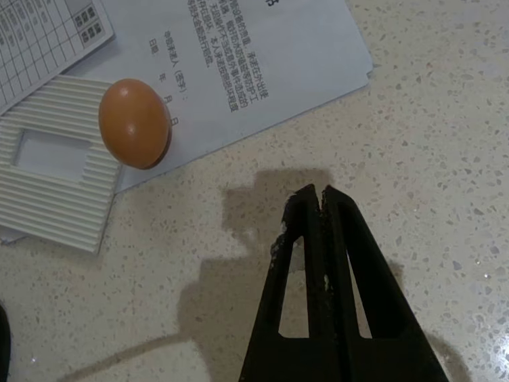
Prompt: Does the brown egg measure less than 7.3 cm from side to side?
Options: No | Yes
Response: Yes

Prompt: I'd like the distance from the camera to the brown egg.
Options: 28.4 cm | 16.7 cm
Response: 28.4 cm

